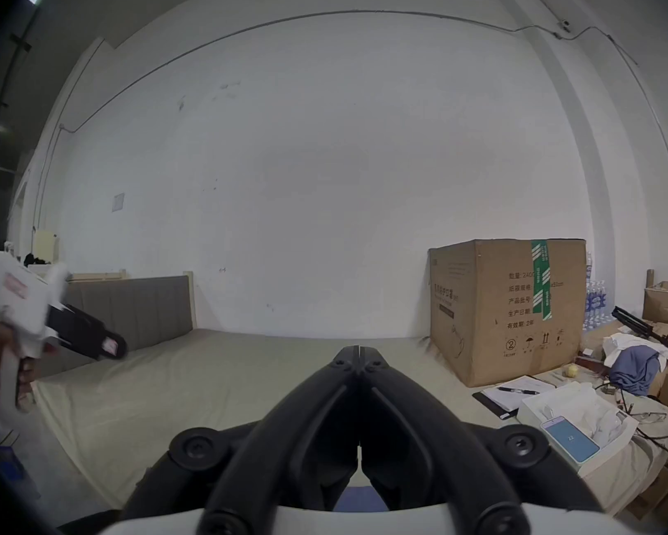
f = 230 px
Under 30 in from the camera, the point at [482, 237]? no
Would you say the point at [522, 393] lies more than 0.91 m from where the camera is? no
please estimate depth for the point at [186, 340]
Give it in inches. Maybe 45.6 in.
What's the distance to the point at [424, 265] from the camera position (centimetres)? The depth is 124.1 cm.
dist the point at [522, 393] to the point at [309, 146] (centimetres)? Close to 158.3 cm.
